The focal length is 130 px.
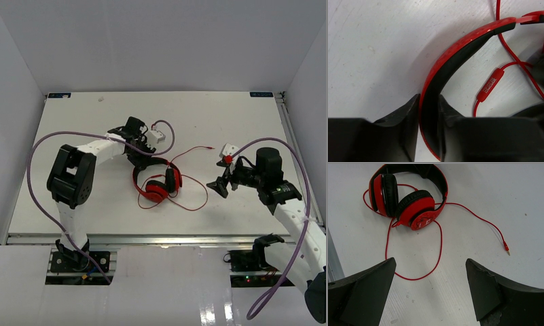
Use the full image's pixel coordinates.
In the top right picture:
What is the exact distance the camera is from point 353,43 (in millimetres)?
124

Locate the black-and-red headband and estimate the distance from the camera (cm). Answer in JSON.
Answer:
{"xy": [463, 47], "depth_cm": 11.0}

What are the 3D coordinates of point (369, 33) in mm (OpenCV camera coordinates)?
(-59, -45, 121)

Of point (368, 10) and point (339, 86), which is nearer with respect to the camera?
point (368, 10)

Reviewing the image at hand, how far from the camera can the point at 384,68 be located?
0.135 meters

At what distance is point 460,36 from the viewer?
12.7 cm

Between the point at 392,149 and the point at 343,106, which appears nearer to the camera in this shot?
the point at 392,149

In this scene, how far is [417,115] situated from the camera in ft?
0.435

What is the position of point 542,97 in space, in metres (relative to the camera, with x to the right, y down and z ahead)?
(0.133, 0.019, 0.160)

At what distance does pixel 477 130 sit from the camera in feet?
0.104

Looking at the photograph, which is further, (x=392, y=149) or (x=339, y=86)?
(x=339, y=86)

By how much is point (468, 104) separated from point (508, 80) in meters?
0.052

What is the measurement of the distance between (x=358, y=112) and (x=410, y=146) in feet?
0.306

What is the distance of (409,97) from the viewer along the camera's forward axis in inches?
5.91

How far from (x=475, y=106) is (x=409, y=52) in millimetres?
99

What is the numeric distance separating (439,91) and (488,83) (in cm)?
6.0

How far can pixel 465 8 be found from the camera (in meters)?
0.118

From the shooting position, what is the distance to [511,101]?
16.0cm
